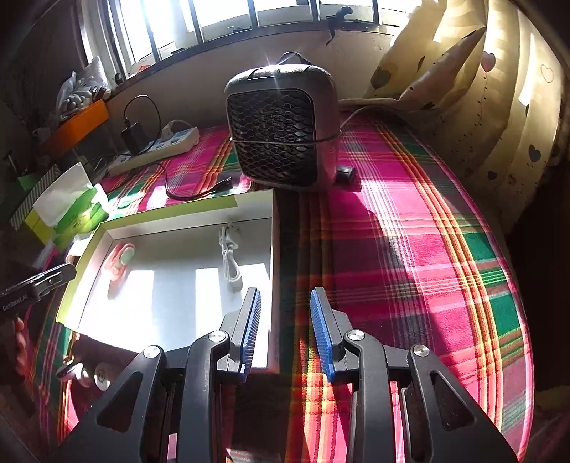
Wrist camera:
How far is it from the surface at 119,173 over to the surface at 306,208, in cm?

47.5

the depth at the surface at 346,89, in cm?

40.3

At what distance from the camera does the surface at 320,185 appear, in cm?

21.2

